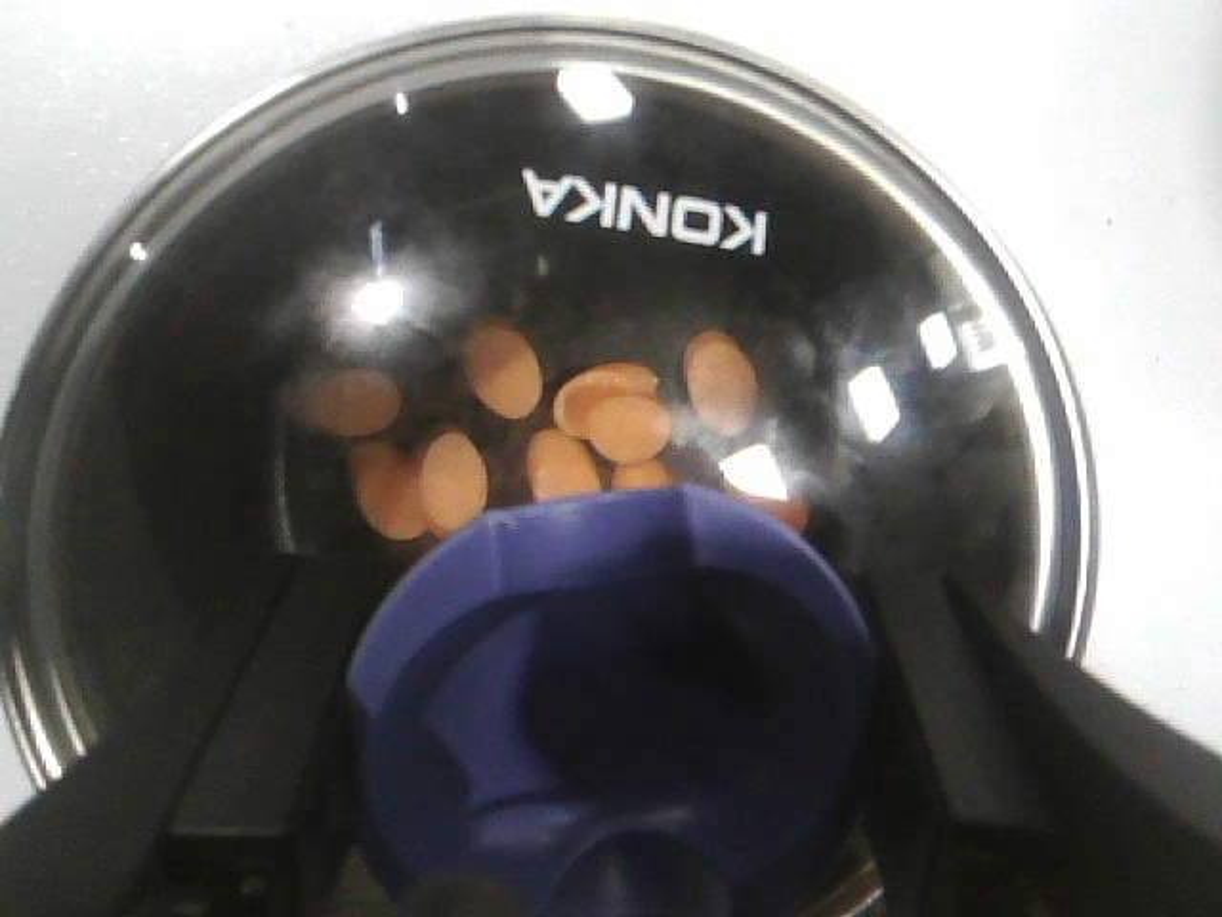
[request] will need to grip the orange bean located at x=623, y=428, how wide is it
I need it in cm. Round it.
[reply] 2 cm.
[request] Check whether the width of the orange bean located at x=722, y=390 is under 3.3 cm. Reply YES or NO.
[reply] YES.
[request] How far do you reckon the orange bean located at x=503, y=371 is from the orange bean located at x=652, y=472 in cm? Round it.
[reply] 4 cm.
